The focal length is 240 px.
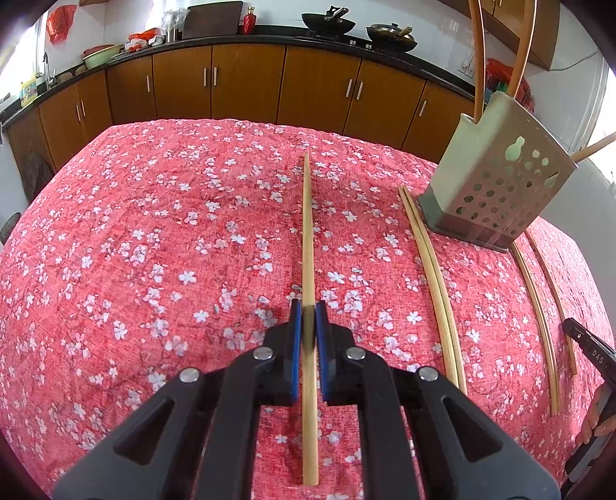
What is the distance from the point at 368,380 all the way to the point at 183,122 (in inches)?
13.88

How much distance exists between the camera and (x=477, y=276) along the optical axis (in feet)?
0.562

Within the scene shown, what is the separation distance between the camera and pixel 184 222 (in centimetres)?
15.6

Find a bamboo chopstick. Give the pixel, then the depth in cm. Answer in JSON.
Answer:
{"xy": [308, 239], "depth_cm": 15.6}

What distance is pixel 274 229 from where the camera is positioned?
16.5 centimetres

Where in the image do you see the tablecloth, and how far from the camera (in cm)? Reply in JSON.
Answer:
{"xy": [153, 230], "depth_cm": 14.6}

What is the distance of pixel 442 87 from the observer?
915 mm

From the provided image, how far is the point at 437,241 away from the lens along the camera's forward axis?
0.190 metres

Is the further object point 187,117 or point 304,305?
point 187,117

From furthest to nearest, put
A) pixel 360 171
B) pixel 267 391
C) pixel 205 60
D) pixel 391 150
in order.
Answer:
pixel 205 60
pixel 391 150
pixel 360 171
pixel 267 391

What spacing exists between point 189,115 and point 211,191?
1.296 meters

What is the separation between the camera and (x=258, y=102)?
1061mm

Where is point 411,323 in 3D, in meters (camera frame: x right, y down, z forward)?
(0.067, 0.046, 0.136)

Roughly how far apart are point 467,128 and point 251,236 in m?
0.193

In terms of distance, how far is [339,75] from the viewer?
3.094ft

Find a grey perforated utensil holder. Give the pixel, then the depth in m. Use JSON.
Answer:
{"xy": [496, 189], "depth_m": 0.150}

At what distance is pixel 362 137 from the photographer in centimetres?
123.0

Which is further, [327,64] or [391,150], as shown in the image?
[327,64]

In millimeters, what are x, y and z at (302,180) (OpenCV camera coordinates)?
(-4, -64, 209)

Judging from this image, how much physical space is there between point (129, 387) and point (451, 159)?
283 millimetres
